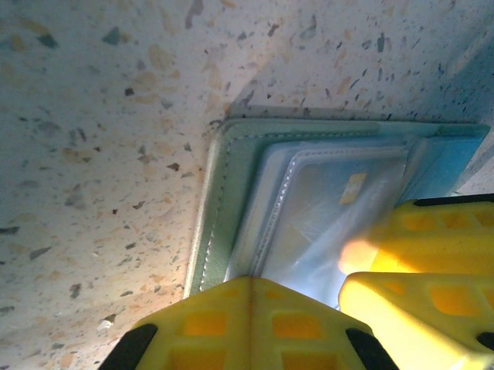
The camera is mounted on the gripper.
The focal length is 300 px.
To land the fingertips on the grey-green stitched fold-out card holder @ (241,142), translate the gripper zero centimetres left, five centimetres up and zero centimetres back.
